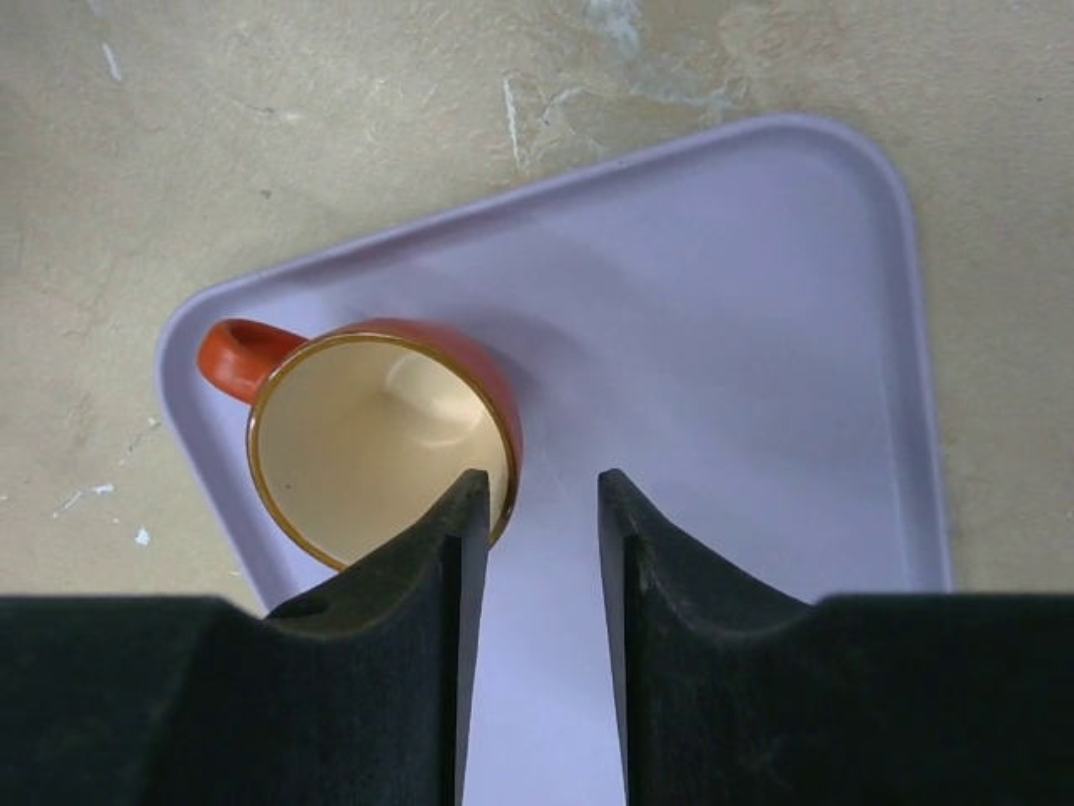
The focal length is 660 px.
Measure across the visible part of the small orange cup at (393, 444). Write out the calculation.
Real span ≈ 6.3 cm
Edges: (247, 444), (521, 444)
Apparent span = 521 − 247 = 274 px
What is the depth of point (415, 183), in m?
0.19
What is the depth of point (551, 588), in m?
0.23
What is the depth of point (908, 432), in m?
0.19
